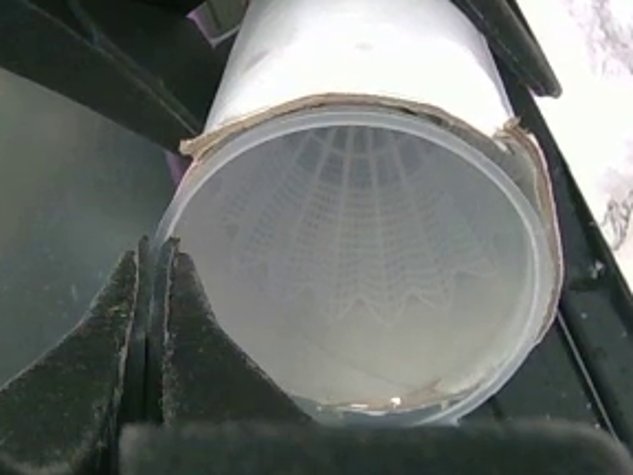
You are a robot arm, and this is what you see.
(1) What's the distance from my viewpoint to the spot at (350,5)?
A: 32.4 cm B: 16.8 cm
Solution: B
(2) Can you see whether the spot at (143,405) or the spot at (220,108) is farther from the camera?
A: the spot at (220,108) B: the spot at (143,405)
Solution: A
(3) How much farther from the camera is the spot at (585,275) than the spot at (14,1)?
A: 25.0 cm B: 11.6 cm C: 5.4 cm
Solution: A
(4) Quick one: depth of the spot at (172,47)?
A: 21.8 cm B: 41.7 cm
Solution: A
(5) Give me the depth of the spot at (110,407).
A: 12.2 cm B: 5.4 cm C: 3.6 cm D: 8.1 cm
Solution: D
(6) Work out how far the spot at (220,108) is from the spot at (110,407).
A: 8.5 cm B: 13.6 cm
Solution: A
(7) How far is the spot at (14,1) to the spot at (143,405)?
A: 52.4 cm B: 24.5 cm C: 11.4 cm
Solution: C
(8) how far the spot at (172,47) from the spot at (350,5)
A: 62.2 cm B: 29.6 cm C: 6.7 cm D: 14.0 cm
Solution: C
